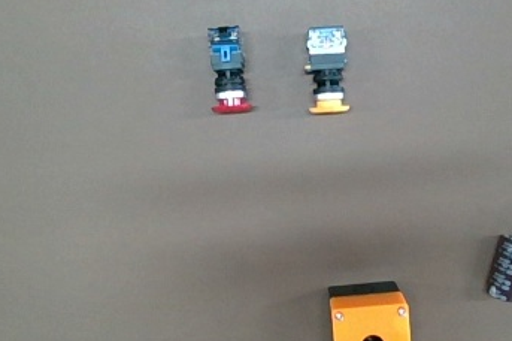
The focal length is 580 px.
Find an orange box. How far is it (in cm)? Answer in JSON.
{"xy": [370, 313], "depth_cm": 54.1}
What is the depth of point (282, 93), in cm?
57.4
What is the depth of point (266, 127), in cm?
57.9
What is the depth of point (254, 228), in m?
0.594
